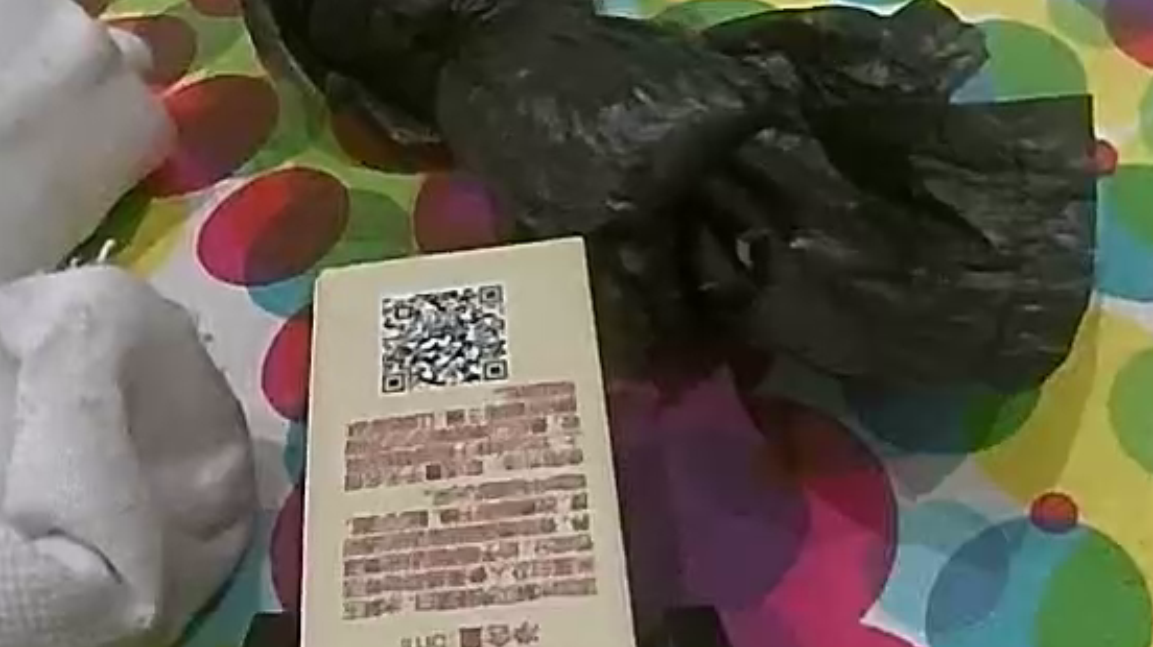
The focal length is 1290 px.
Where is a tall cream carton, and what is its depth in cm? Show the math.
Position in the image: (477, 556)
Edges: (300, 586), (629, 564)
Apparent span = √((629 − 300)² + (586 − 564)²) = 330 px
True span ≈ 2.8 cm
Distance from the camera = focal length × true span ÷ apparent span = 1290 × 2.8 ÷ 330 = 10.9 cm
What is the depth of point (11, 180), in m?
0.170
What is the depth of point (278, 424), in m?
0.162
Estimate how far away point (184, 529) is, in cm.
13.4
